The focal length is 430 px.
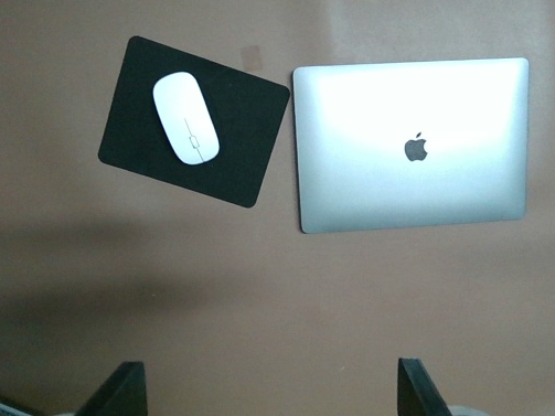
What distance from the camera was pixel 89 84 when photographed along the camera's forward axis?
0.538m

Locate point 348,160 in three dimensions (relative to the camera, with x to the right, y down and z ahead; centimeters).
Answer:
(9.1, -6.1, 54.6)

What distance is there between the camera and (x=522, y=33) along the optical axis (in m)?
0.524

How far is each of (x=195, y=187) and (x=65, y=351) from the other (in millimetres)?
291

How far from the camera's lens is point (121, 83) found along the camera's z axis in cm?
53.7

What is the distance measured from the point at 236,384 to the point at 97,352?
19.5cm

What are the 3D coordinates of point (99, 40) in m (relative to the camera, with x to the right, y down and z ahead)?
(-0.216, -0.204, 0.529)

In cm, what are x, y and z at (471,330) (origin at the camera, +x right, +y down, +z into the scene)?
(27.6, 17.4, 59.0)

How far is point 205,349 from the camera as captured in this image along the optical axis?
23.42 inches

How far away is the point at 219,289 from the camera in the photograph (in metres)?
0.581

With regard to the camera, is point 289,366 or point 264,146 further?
point 289,366

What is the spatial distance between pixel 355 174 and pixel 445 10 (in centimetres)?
23.3

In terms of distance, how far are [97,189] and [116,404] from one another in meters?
0.475

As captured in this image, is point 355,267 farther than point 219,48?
Yes

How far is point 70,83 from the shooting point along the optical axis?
21.17 inches

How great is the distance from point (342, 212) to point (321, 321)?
156mm

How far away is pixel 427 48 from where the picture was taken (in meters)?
0.528

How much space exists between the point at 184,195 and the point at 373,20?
325 mm

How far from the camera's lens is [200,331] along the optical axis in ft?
1.938

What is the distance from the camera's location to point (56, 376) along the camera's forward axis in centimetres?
60.2

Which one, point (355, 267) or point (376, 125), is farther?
point (355, 267)
